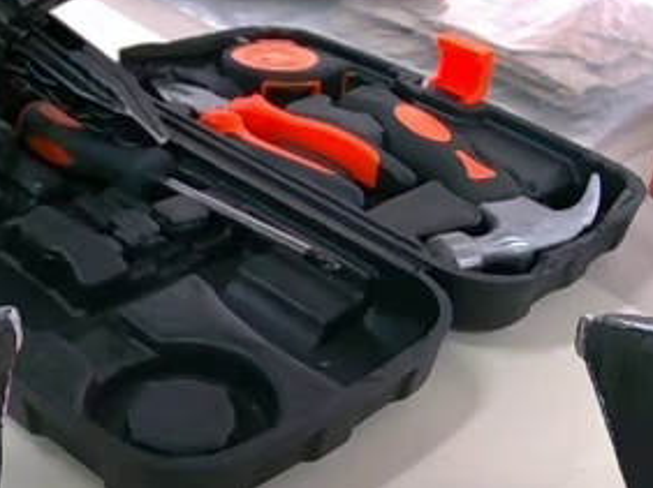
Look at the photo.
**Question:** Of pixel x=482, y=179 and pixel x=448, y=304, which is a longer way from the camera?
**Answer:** Pixel x=482, y=179.

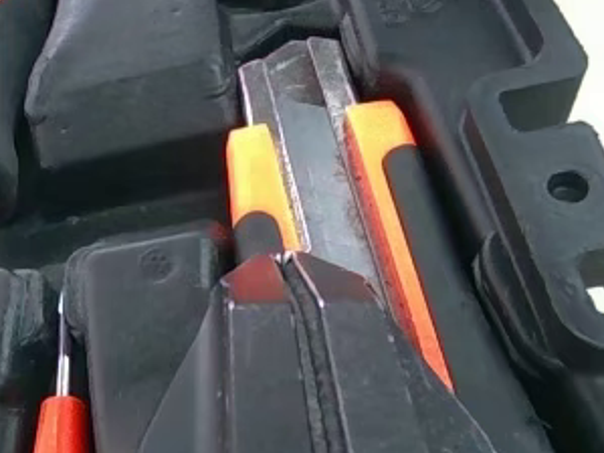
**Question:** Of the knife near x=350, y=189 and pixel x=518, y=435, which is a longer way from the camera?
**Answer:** The knife near x=350, y=189.

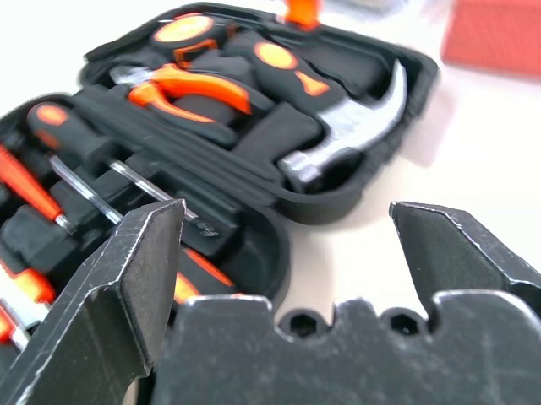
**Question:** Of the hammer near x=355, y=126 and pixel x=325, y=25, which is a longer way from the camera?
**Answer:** Pixel x=325, y=25.

